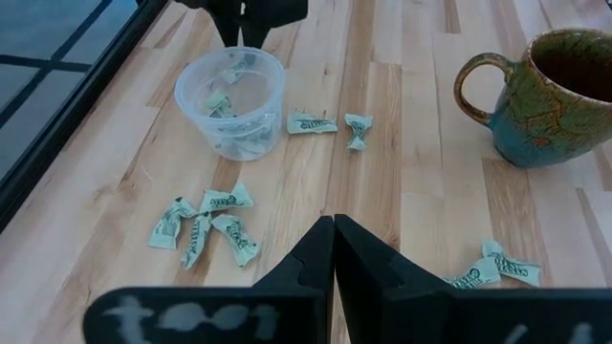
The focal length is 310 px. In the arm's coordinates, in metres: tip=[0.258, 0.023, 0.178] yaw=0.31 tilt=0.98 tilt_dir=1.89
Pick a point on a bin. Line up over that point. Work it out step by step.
Bin: pixel (231, 122)
Where the gripper would land: (325, 327)
Gap right in the image ≈ -0.080 m
Gap up in the image ≈ 0.153 m
Image right, in the arm's axes = (cos(yaw), sin(yaw)) = (cos(0.31), sin(0.31)) = (0.952, 0.305)
Image up, in the arm's axes = (-sin(yaw), cos(yaw)) = (-0.305, 0.952)
Move = gap right × image right + gap up × image up = -0.080 × (0.952, 0.305) + 0.153 × (-0.305, 0.952) = (-0.123, 0.121) m
Goal = tip + move = (0.258, 0.023) + (-0.123, 0.121) = (0.135, 0.144) m
Distance to move = √((-0.123)² + 0.121²) = 0.173 m
Lined up already (within 0.02 m)? 0.173 ≥ 0.02, so no
